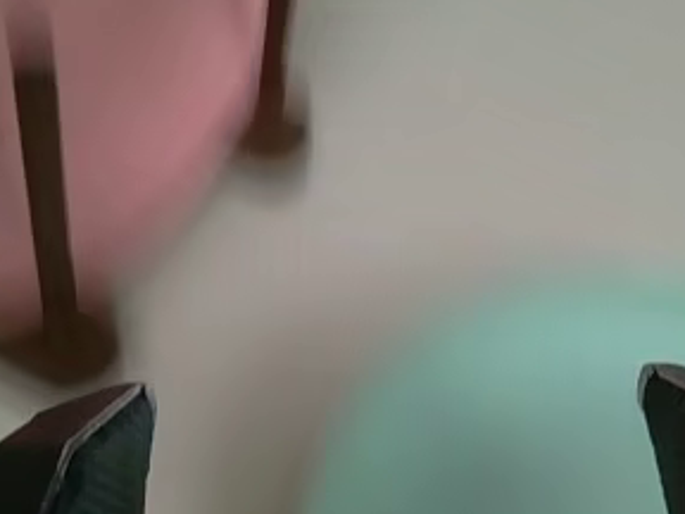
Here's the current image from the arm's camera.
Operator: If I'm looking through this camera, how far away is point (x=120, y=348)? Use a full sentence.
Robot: Point (x=120, y=348) appears at a camera distance of 24.5cm.
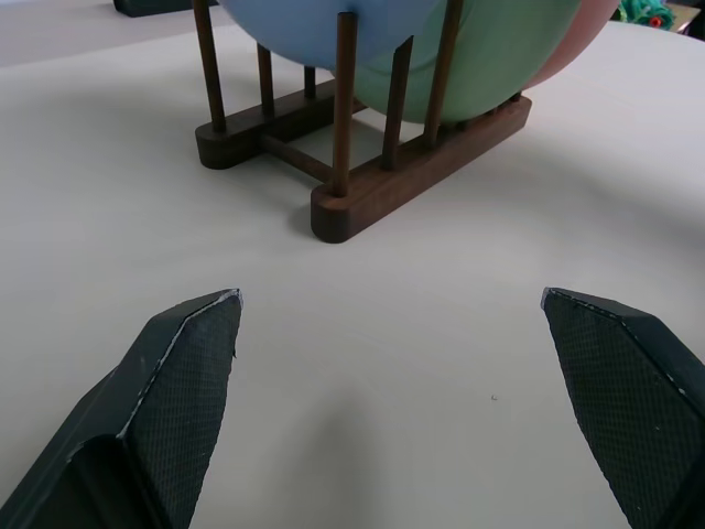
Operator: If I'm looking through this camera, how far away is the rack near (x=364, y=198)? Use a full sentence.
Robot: The rack near (x=364, y=198) appears at a camera distance of 20.9cm.
